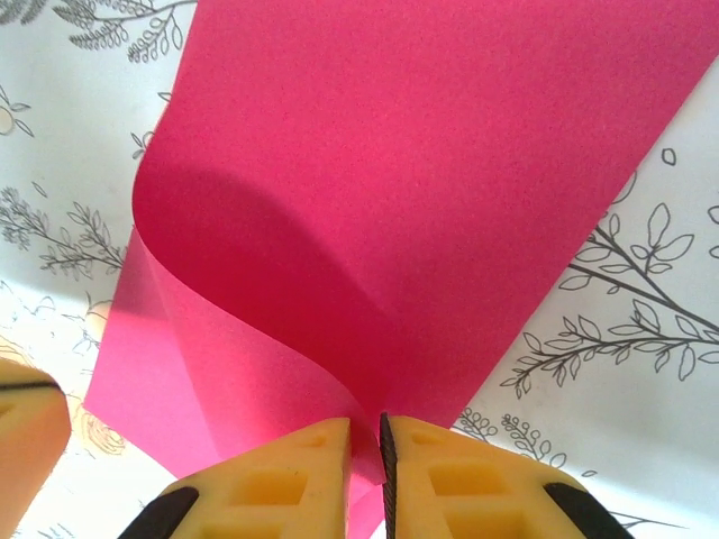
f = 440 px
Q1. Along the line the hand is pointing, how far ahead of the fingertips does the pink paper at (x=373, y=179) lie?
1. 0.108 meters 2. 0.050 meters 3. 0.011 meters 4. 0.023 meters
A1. 4

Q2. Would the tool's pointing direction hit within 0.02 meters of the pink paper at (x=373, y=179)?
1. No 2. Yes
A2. 1

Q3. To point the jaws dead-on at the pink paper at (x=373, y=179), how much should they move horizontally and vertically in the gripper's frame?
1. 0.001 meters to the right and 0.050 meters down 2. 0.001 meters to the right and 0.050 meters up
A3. 2

